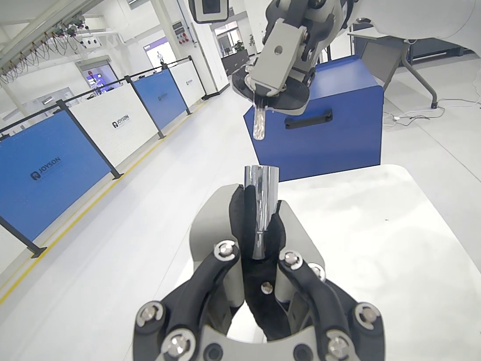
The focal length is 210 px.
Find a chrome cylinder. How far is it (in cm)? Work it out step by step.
Pixel: (262, 179)
Endpoints: (261, 165), (261, 259)
Apparent span = 259 - 165 = 94 px
Real span ≈ 5.1 cm
Distance = focal length * real span / apparent span = 210 * 5.1 / 94 = 11.4 cm
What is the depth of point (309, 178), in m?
0.67
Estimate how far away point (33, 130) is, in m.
2.16
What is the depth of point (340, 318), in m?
0.07
